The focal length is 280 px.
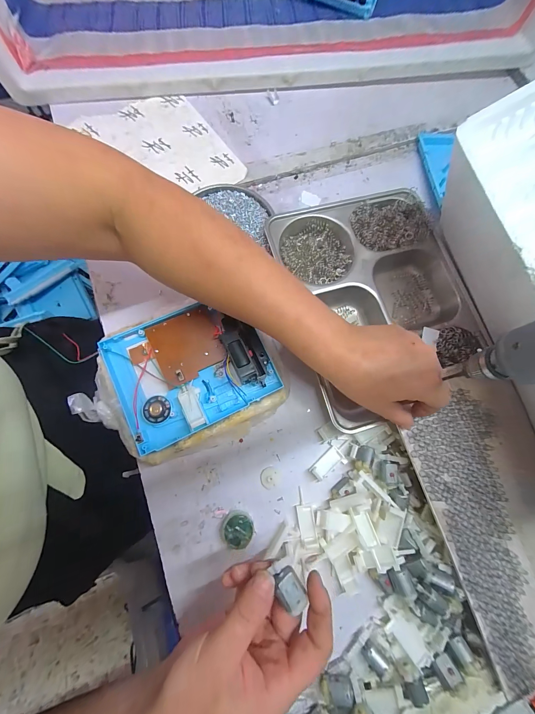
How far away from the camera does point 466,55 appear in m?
0.462

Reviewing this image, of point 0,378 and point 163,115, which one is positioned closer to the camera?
point 0,378

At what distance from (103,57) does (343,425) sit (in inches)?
25.02

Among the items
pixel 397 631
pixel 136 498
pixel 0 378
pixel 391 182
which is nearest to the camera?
pixel 0 378

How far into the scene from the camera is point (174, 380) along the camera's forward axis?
0.303 metres

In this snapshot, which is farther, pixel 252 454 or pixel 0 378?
pixel 252 454

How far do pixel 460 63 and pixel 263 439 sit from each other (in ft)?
2.216

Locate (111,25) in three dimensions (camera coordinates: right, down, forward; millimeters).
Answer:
(-245, -520, 442)

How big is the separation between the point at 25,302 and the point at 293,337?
72.8cm

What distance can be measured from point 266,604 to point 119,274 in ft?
1.259

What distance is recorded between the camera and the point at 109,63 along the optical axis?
428mm

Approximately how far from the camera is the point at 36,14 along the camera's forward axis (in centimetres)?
44.5

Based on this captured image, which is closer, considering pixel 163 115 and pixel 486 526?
pixel 486 526

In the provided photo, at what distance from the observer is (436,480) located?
28.9 cm

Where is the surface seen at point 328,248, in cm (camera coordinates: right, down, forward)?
(8.1, -14.4, 37.4)

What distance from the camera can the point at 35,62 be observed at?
414 millimetres

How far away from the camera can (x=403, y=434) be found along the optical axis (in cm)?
29.9

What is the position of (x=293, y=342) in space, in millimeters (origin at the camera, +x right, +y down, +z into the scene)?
(22, -12, 240)

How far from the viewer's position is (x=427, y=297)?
0.389m

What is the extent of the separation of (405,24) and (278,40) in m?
0.216

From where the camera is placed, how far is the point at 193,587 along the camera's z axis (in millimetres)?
289

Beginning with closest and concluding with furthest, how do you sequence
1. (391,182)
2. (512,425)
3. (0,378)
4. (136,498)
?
(0,378)
(512,425)
(136,498)
(391,182)

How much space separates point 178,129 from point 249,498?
0.532 m
